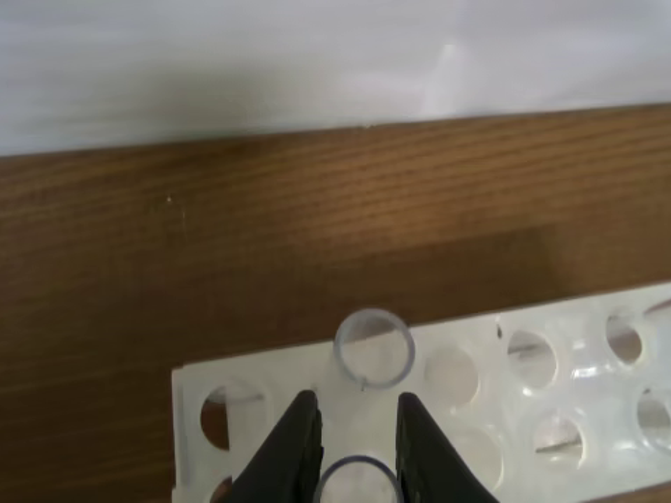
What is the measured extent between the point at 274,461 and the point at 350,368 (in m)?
0.05

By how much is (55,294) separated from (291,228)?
0.12m

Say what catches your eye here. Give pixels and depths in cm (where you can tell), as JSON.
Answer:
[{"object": "clear test tube", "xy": [355, 478]}, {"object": "pale wall", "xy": [338, 56], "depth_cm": 22.6}]

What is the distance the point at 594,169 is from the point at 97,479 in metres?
0.31

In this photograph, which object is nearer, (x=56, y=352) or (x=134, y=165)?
(x=56, y=352)

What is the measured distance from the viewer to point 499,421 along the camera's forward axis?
0.12m

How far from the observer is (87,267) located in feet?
0.75

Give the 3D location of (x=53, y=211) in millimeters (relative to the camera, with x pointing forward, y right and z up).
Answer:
(241, -146, 21)

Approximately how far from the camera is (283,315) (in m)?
0.22

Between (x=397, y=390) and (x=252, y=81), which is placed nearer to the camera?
(x=397, y=390)

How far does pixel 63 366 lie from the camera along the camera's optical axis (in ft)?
0.69

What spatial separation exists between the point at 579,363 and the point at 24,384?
0.737ft

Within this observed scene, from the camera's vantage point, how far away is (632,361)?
0.414 ft

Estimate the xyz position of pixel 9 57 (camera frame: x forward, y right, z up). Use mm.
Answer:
(204, -143, 85)

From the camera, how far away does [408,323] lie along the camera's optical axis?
0.732 ft

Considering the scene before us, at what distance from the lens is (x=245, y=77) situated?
0.757ft

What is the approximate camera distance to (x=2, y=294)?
0.22 meters

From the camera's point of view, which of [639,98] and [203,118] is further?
[639,98]
